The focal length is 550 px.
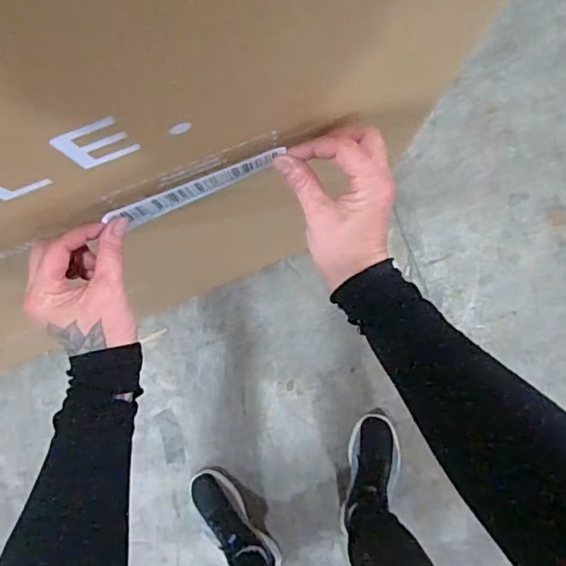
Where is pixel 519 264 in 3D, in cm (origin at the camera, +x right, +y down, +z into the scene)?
(48.9, -4.1, 120.2)

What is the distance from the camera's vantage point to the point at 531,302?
119.2cm

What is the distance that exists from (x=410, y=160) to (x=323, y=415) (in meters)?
0.580

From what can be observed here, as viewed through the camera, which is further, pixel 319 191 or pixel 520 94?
pixel 520 94

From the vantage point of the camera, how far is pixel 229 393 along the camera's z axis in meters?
1.224

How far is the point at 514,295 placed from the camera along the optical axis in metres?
1.196

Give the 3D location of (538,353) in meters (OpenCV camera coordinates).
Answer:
(0.514, 0.141, 1.176)

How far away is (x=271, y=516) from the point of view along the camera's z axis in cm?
121.5

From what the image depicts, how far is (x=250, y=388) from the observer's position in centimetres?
122.5

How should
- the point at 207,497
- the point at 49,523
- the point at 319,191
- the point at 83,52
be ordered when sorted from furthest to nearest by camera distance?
the point at 207,497 → the point at 83,52 → the point at 319,191 → the point at 49,523

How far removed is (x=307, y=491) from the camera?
47.88 inches

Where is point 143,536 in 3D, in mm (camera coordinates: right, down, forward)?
(-312, 560, 1222)

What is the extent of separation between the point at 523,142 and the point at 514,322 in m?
0.380

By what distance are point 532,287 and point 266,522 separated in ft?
2.464

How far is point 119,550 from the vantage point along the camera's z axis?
0.388 m

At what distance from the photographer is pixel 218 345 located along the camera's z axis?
1.225 meters

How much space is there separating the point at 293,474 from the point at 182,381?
313 mm

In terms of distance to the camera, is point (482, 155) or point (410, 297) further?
point (482, 155)

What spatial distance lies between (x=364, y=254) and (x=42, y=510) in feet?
0.946

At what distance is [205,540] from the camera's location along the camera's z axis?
1197mm

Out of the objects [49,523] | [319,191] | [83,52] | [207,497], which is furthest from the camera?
[207,497]

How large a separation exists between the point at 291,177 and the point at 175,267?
827 mm

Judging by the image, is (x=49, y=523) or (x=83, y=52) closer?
(x=49, y=523)
